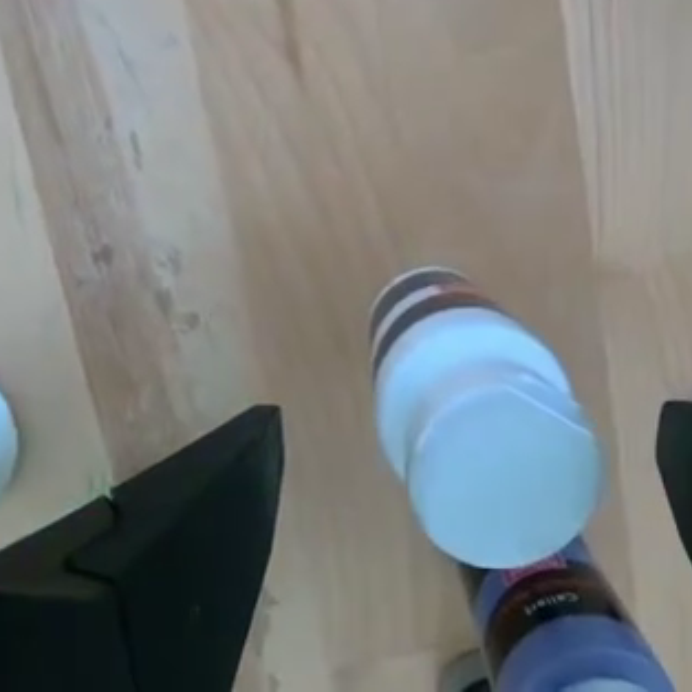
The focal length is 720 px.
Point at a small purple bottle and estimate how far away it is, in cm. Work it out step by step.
Pixel: (563, 640)
Opposite edges: (484, 646), (624, 615)
Size in the image = √((624 - 484)² + (646 - 615)²) = 143 px
Real size ≈ 2.9 cm
Depth = focal length × real size / size in the image = 720 × 2.9 / 143 = 14.6 cm
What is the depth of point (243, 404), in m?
0.192
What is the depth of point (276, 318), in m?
0.189
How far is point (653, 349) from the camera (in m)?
0.199
